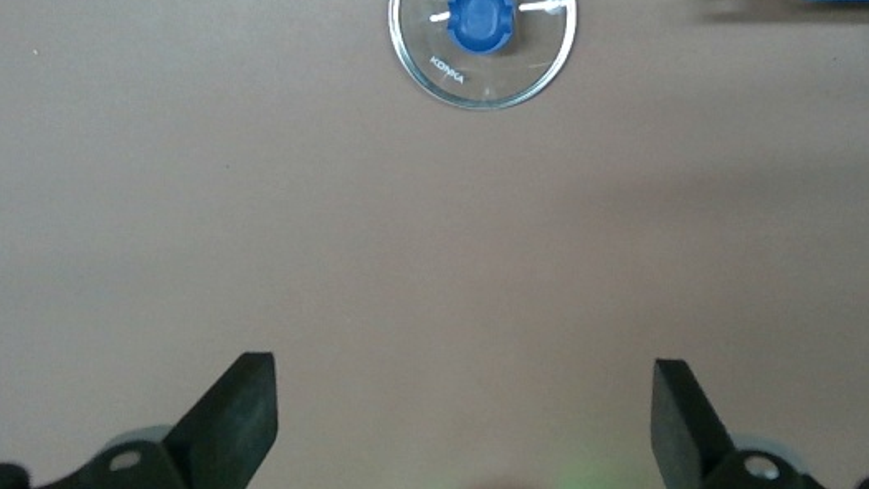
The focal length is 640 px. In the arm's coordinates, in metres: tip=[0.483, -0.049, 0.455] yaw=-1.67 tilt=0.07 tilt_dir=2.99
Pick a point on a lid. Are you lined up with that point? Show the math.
Lid: pixel (484, 7)
Going straight down, the gripper lands at: (497, 144)
Gap right in the picture ≈ -0.006 m
Gap up in the picture ≈ 0.125 m
Picture right, in the arm's axes = (cos(yaw), sin(yaw)) = (cos(-1.67), sin(-1.67)) = (-0.099, -0.995)
Picture up, in the arm's axes = (-sin(yaw), cos(yaw)) = (0.995, -0.099)
Move = gap right × picture right + gap up × picture up = -0.006 × (-0.099, -0.995) + 0.125 × (0.995, -0.099) = (0.125, -0.006) m
Target = tip + move = (0.483, -0.049) + (0.125, -0.006) = (0.608, -0.055) m
Length of the move = √(0.125² + (-0.006)²) = 0.125 m
Lined up (within 0.02 m)? 0.125 ≥ 0.02, so no
